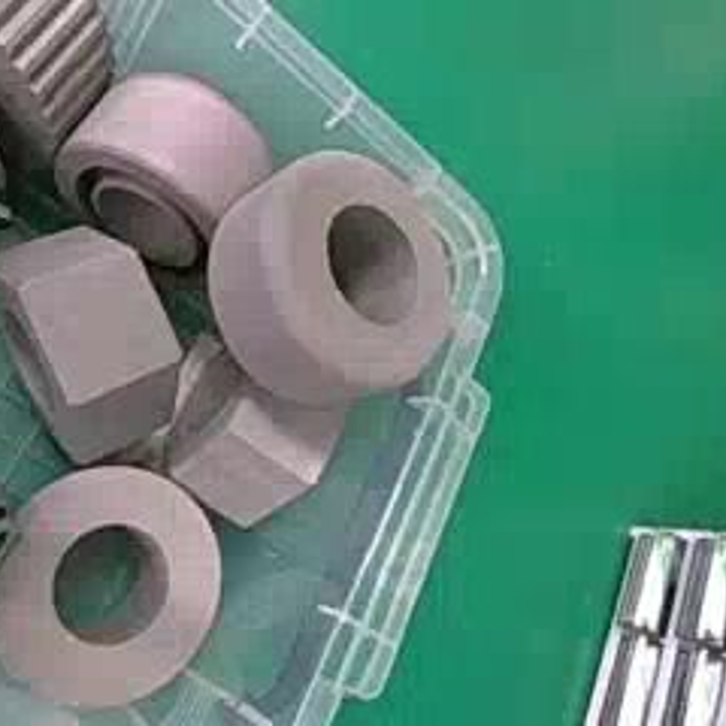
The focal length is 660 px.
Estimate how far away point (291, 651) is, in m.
0.244
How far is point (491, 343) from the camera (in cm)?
48.2
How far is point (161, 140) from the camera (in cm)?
26.3
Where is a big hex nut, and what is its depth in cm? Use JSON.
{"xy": [95, 349], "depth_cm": 25.0}
